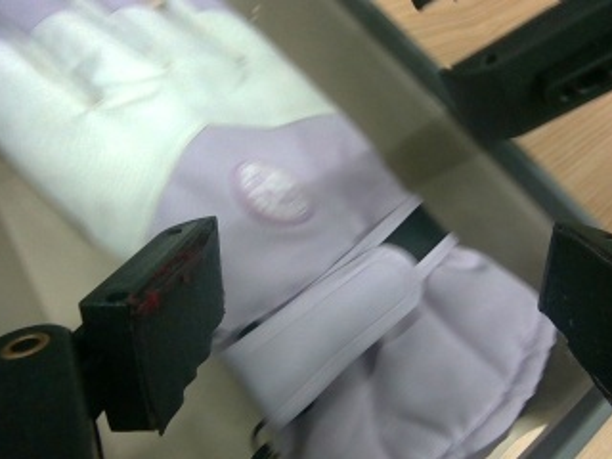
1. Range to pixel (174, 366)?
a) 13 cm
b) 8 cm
b
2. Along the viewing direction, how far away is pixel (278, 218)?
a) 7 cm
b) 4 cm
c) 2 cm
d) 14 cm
d
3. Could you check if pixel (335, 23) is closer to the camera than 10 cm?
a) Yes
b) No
b
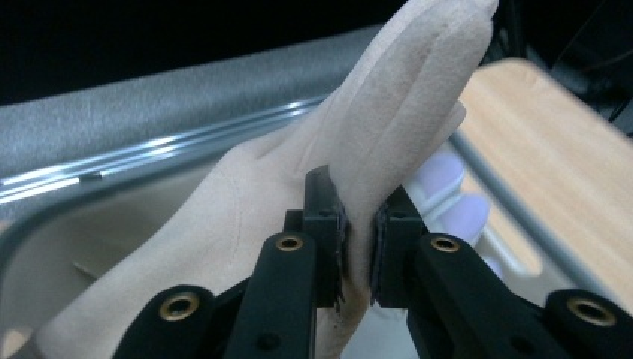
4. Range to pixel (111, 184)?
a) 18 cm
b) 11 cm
a
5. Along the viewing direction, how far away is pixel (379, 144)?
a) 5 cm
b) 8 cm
b
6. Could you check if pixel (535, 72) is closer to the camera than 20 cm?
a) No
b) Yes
a
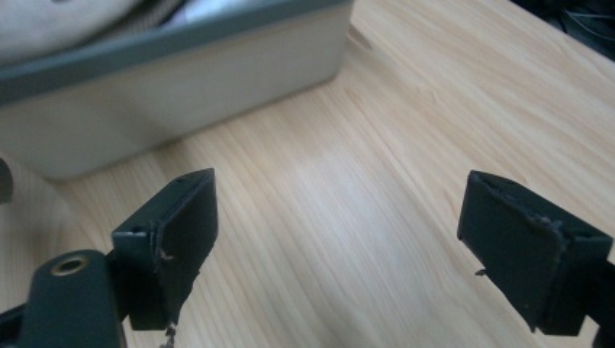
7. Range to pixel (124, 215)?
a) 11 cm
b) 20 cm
b
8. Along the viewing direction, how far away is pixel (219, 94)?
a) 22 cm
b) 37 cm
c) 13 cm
a
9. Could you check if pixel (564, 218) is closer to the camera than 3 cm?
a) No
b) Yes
a
